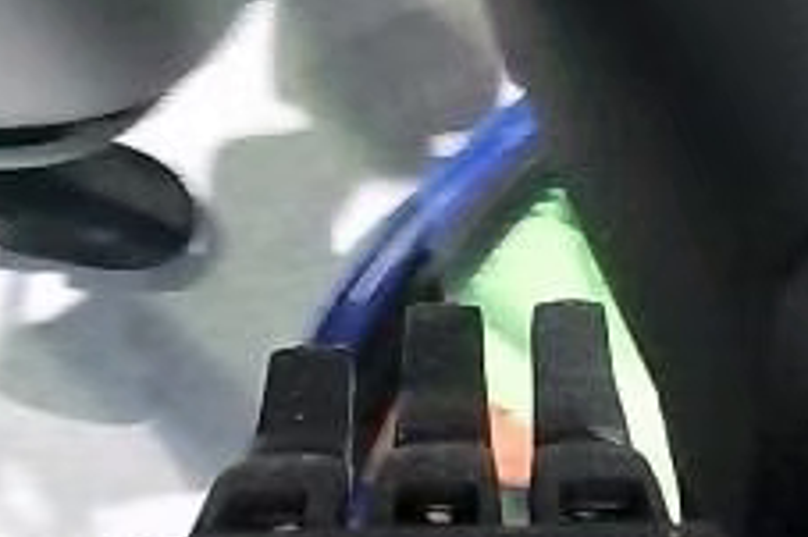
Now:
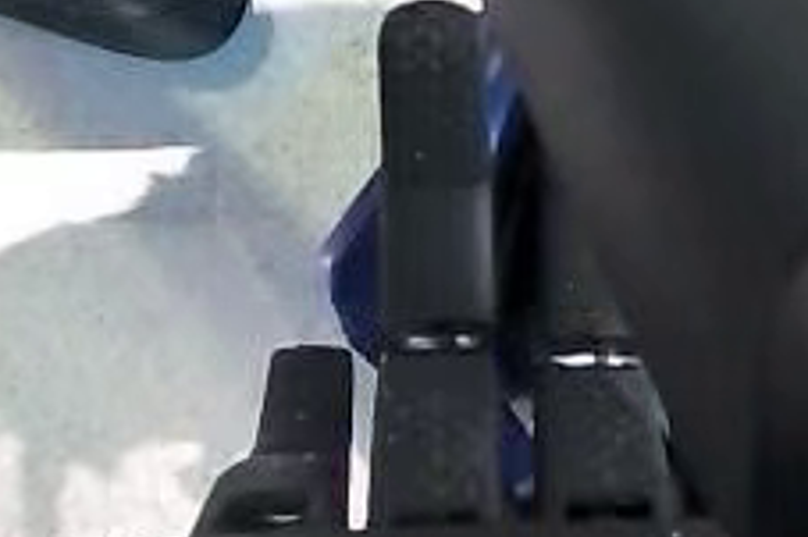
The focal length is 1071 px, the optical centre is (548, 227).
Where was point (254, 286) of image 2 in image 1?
[210, 450]
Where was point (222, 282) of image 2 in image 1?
[183, 450]
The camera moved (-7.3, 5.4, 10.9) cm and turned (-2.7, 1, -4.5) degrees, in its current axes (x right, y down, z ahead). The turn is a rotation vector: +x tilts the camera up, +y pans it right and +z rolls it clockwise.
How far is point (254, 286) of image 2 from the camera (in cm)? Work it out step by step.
Match in image 1: (210, 450)
Lens distortion: small
With the camera's turn undone = (210, 450) rotated by (2.7, -1, 4.5) degrees = (178, 371)
Parallax in y = 371 - 286 = 85 px
Pixels from centre = 371 - 227 = 144 px
Depth = (focal length * move down - pixels from centre * move ahead) / parallax = (1071 * 5.4 - 144 * 10.9) / 85 = (5783.4 - 1569.6) / 85 = 4213.8 / 85 = 49.6 cm
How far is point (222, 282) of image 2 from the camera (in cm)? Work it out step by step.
Match in image 1: (183, 450)
Lens distortion: small
With the camera's turn undone = (183, 450) rotated by (2.7, -1, 4.5) degrees = (151, 369)
Parallax in y = 369 - 282 = 87 px
Pixels from centre = 369 - 227 = 142 px
Depth = (focal length * move down - pixels from centre * move ahead) / parallax = (1071 * 5.4 - 142 * 10.9) / 87 = (5783.4 - 1547.8) / 87 = 4235.6 / 87 = 48.7 cm
